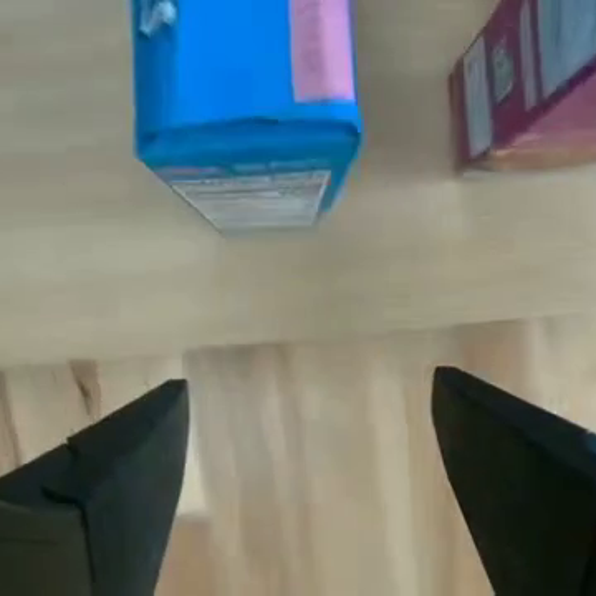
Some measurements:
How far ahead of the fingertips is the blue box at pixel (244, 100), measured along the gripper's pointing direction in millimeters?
9 mm
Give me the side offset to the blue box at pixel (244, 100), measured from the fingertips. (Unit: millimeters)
Left 14 mm
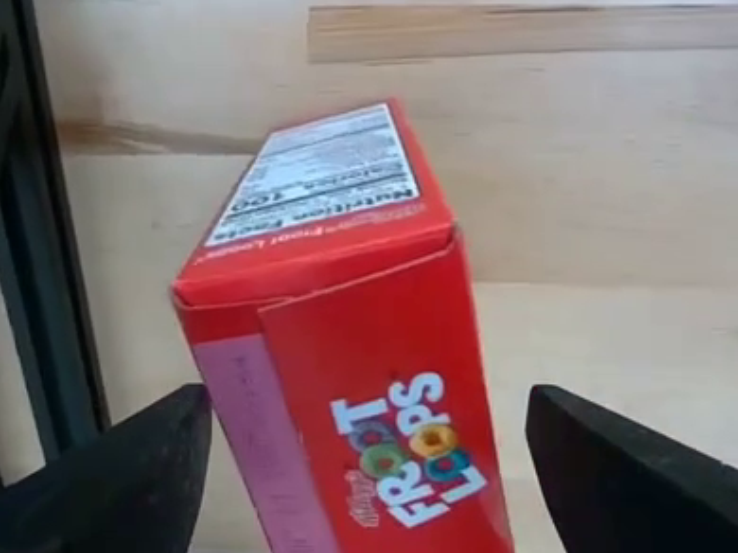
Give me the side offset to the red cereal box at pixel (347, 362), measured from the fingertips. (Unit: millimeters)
Left 6 mm
